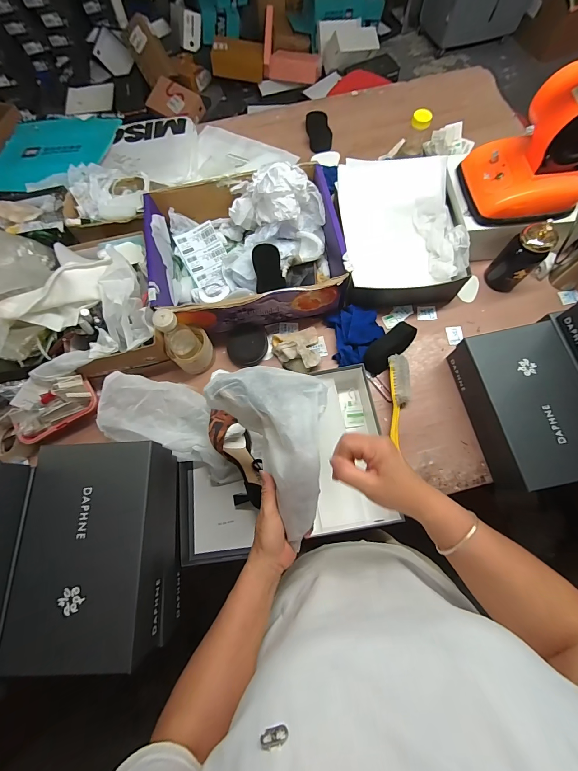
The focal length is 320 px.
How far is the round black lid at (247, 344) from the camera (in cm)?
73.1
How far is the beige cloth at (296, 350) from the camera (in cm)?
72.8
